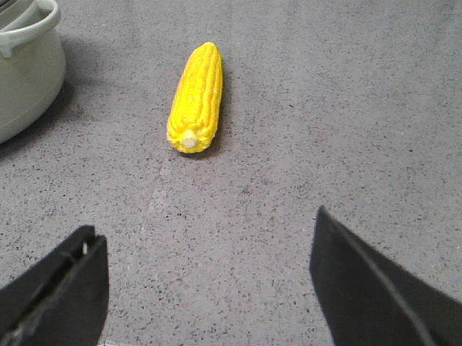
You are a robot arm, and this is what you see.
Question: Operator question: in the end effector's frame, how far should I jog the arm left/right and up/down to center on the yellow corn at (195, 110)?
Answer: The gripper should go 0.008 m left and 0.033 m down.

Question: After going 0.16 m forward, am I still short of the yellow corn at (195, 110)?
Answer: yes

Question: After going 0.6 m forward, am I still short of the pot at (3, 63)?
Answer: no

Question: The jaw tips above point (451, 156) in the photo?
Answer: No.

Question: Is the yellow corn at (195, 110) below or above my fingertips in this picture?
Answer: In the picture, the yellow corn at (195, 110) is above the fingertips.

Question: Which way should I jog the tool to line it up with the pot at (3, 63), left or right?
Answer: Looks like left.

